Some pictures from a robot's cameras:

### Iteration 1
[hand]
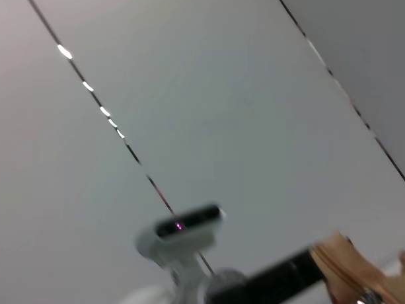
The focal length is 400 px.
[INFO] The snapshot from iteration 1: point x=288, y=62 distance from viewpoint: 0.78 m

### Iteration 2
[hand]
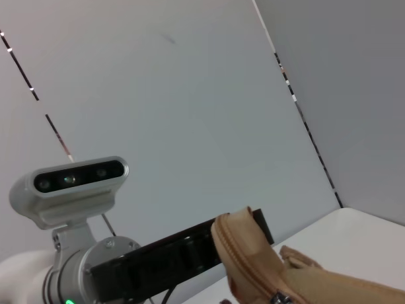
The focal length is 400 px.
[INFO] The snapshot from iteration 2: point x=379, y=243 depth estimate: 0.60 m
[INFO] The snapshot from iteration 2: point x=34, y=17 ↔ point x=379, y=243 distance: 0.64 m
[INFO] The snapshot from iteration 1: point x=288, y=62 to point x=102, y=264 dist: 0.52 m
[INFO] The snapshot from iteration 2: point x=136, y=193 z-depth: 0.70 m
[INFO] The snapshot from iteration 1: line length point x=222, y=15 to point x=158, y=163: 0.31 m
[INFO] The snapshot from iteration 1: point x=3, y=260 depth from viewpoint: 0.73 m
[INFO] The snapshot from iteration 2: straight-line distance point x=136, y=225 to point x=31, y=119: 0.25 m
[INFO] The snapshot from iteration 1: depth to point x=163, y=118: 0.77 m
